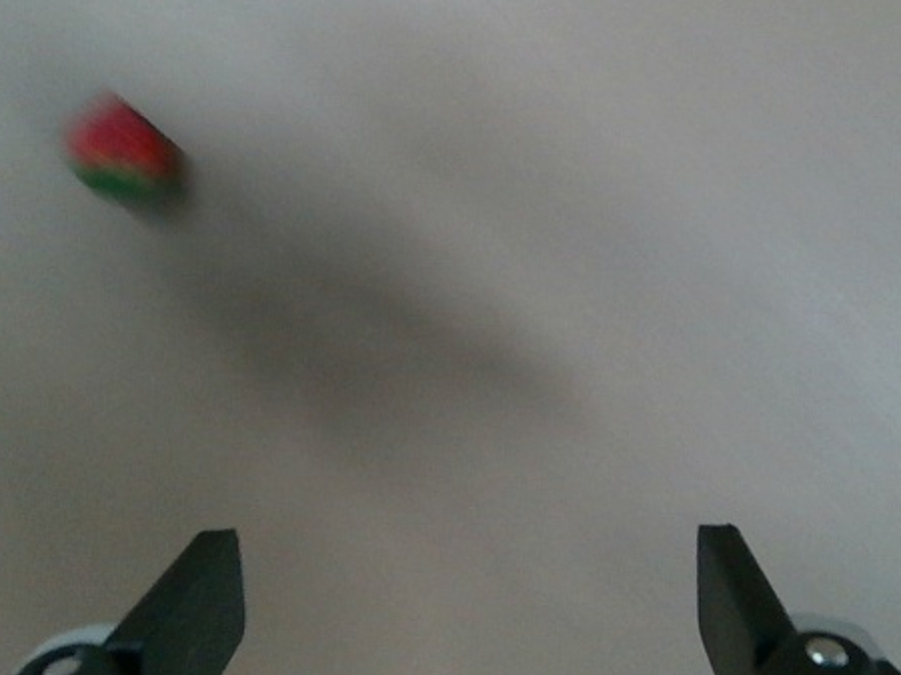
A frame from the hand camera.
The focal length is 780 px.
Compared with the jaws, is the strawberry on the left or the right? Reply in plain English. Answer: Looks like left.
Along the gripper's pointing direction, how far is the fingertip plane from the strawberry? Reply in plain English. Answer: Around 5.2in forward.
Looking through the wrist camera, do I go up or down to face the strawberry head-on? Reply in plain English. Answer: Up, toward the strawberry.
